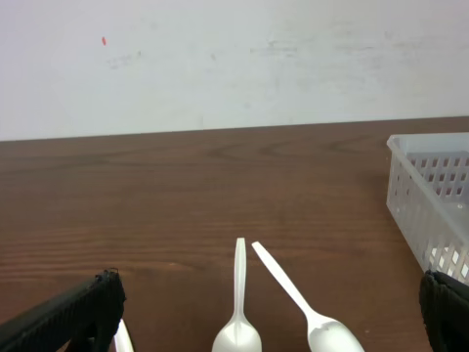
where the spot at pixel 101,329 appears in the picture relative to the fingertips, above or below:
below
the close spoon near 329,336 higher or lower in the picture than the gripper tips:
lower
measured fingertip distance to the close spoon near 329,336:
18.4 cm
